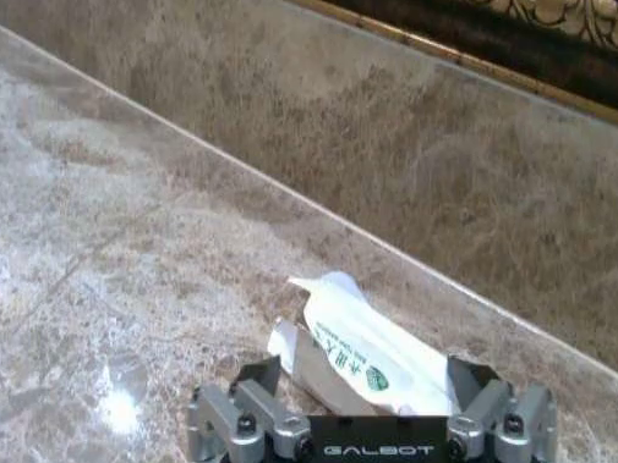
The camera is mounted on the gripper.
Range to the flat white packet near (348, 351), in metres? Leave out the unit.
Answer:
0.218
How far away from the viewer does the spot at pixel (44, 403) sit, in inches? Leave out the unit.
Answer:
9.1
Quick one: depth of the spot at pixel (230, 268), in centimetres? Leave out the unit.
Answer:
30.7
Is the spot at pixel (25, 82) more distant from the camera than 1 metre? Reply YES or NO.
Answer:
NO.
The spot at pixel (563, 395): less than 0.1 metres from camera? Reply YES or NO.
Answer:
NO.
